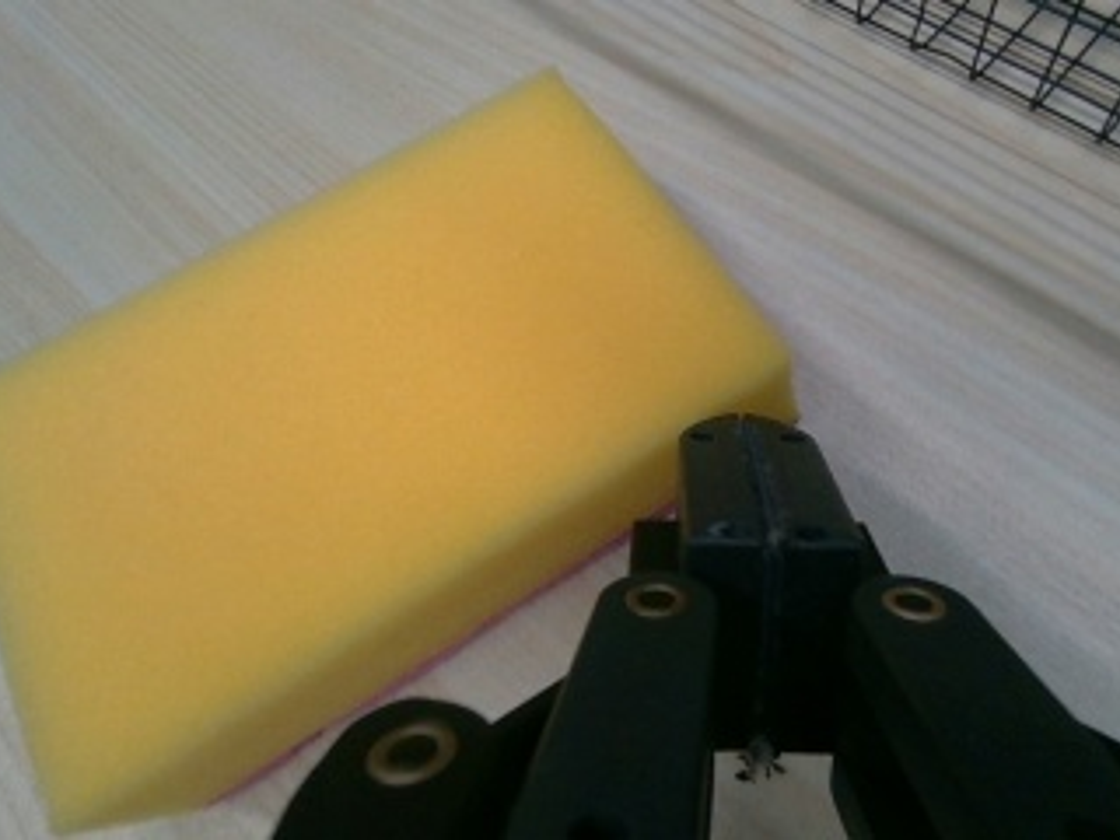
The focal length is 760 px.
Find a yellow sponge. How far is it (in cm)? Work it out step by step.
Position in the image: (292, 467)
Endpoints: (1, 641), (708, 254)
Size in the image = sqrt((708 - 1)**2 + (641 - 254)**2) = 806 px
True size ~ 11.7 cm
Depth = focal length * true size / size in the image = 760 * 11.7 / 806 = 11.0 cm
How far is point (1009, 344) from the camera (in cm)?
13.1
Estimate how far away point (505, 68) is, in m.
0.17
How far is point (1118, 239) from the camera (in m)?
0.14
